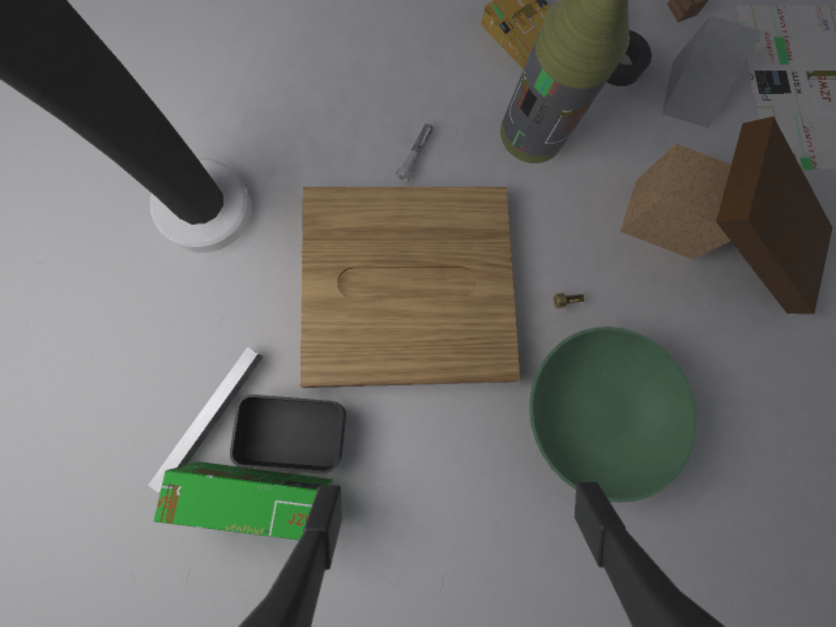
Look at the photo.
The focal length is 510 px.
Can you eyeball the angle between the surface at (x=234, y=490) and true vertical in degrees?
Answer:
90
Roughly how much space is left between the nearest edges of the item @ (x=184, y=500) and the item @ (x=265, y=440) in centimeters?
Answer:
0.5
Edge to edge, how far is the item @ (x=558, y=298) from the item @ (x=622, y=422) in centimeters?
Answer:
4.0
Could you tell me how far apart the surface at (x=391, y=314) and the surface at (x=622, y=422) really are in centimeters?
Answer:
24.3
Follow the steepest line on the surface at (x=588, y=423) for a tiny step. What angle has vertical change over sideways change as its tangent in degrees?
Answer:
0
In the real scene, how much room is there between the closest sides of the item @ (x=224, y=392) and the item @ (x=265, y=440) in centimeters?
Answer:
1.5
